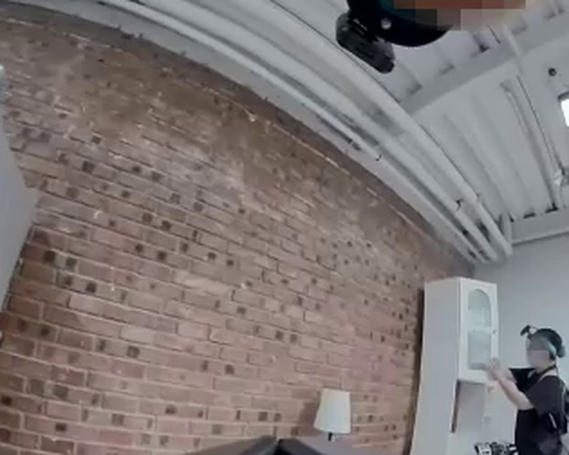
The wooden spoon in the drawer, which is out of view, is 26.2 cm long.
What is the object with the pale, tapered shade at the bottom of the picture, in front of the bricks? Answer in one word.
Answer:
Lamp
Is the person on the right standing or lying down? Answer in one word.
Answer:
Standing
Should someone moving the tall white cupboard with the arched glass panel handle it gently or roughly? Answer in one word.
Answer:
Gently
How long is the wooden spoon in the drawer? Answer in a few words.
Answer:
26.2 cm
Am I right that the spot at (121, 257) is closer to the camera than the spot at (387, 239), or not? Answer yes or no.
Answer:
Yes.
